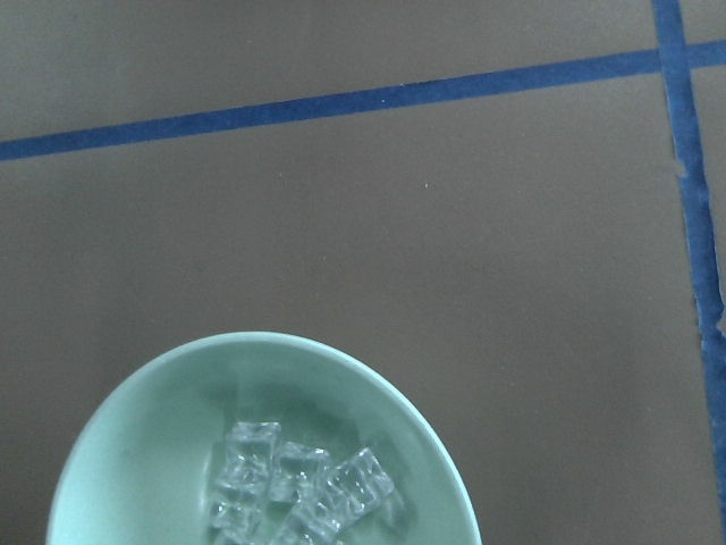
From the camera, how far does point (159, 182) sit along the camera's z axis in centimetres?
24.1

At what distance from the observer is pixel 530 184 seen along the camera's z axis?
208 millimetres

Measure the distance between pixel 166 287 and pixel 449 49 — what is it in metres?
0.160

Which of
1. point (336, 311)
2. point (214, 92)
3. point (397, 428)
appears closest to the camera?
point (397, 428)

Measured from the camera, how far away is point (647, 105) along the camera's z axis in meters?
0.202

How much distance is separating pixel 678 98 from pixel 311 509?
0.210 m

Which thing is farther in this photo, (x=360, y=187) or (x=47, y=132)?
(x=47, y=132)

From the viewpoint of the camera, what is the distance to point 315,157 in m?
0.227

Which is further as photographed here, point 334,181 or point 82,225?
point 82,225

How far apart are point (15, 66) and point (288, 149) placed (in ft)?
0.515

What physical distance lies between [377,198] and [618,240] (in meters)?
0.095

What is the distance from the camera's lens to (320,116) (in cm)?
22.9

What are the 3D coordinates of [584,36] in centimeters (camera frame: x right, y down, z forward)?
(8.8, -9.4, 21.0)

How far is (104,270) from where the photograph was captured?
0.241 m

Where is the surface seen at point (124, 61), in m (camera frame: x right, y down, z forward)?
(-0.116, -0.101, 0.252)

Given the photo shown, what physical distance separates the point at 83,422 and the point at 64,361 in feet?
0.097

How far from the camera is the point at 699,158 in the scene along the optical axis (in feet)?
0.644

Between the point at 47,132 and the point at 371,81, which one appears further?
the point at 47,132

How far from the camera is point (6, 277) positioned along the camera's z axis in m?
0.251

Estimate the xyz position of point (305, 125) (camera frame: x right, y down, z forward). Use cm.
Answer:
(-2.6, -6.4, 23.0)

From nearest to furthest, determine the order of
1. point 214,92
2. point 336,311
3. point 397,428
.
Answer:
point 397,428
point 336,311
point 214,92

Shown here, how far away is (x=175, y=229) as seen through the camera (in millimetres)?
236

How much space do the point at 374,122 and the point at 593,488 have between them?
166 millimetres
